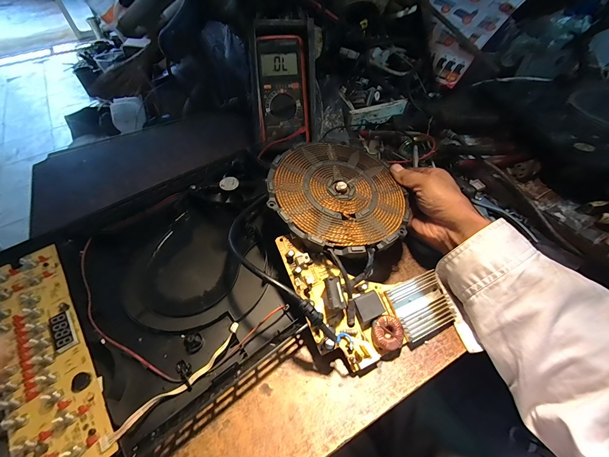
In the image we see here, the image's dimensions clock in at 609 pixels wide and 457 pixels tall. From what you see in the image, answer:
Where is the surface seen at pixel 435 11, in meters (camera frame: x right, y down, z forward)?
(0.284, -0.472, 0.606)

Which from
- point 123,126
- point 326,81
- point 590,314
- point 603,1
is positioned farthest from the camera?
point 123,126

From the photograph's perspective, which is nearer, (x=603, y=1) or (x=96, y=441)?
(x=96, y=441)

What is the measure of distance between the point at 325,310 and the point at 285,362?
0.07m

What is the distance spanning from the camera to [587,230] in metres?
0.38

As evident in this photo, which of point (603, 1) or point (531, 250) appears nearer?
point (531, 250)

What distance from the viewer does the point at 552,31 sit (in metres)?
0.63

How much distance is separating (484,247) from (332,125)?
1.247ft

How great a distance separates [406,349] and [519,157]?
39.0 centimetres

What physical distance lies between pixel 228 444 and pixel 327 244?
0.21 meters

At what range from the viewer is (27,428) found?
0.24 meters

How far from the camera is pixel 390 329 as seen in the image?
30.5 centimetres

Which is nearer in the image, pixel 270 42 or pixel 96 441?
pixel 96 441

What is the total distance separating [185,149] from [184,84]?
1545 mm

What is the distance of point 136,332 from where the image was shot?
0.31 meters

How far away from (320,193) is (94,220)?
0.32 m

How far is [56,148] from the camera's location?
1.98 meters

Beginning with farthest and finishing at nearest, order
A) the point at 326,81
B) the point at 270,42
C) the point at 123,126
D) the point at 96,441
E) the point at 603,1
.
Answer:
the point at 123,126
the point at 603,1
the point at 326,81
the point at 270,42
the point at 96,441

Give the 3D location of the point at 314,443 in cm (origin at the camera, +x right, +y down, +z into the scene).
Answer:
(0.9, 19.9, 25.8)

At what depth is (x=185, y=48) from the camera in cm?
164.1

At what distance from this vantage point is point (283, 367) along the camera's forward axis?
297 mm

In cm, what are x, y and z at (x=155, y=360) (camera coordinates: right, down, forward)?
(-15.6, 13.8, 29.1)

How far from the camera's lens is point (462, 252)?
0.31m
